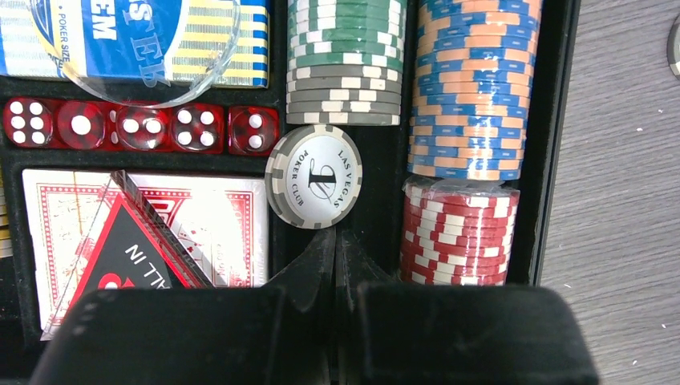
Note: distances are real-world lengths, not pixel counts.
* **point-to-point distance the spot at [348, 68]–the spot at [615, 192]:** 145 mm
* **camera-to-spot at [127, 263] distance:** 126 mm
* **distance the spot at [333, 52] to the spot at [590, 204]:** 143 mm
* **Distance (the spot at [127, 263], the spot at [406, 263]):** 102 mm
* **the spot at [406, 263] vs the spot at [348, 68] nearer:** the spot at [348, 68]
* **the spot at [590, 204] distance to camera:** 162 mm
* **the spot at [333, 52] depth from viewpoint:** 101 mm
* **the spot at [650, 165] camera range:** 160 mm
